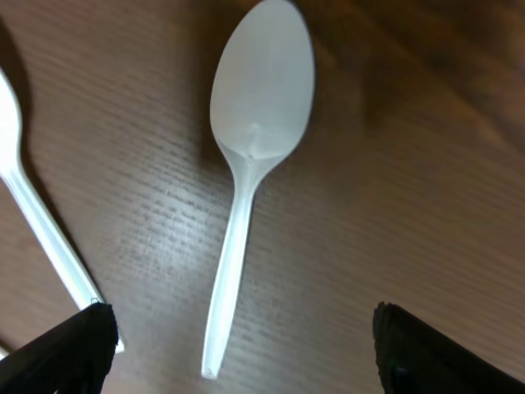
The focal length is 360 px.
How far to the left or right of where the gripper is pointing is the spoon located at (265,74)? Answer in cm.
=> right by 1.0cm
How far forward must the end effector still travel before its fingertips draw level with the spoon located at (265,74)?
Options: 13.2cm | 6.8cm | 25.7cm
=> 6.8cm
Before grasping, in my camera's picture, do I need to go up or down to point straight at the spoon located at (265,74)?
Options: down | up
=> up
